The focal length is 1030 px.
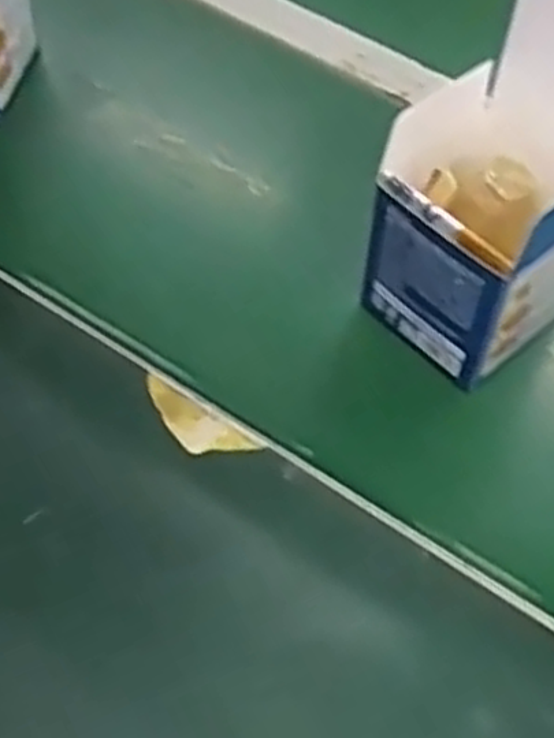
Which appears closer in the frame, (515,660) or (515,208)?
(515,660)

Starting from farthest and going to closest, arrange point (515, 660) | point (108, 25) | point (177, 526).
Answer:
point (108, 25) > point (177, 526) > point (515, 660)

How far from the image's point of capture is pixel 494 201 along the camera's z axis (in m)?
0.488

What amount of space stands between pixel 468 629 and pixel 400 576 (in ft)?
0.125

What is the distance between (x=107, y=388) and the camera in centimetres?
51.2

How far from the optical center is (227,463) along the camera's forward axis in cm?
49.7

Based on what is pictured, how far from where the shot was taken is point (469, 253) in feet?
1.527

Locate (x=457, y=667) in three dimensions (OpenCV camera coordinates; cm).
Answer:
(7.7, 12.7, 43.8)

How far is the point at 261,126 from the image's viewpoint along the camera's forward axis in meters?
0.808

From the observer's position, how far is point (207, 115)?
30.95 inches

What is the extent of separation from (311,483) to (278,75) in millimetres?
399

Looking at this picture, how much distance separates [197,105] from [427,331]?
1.098 ft

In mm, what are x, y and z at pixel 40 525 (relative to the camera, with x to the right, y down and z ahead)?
(-108, 72, 484)

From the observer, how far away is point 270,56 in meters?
0.760

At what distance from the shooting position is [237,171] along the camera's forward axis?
2.736 ft

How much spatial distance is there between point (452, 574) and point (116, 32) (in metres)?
0.441

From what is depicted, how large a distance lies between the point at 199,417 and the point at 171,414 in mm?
14

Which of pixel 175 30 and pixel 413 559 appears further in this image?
pixel 175 30

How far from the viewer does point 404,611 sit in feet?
1.487

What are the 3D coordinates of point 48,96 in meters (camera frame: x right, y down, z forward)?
(-0.161, -0.193, 0.731)

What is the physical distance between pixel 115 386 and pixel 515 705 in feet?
0.777

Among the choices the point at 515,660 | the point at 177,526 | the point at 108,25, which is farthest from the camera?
the point at 108,25

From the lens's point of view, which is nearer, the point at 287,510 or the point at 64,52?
the point at 287,510
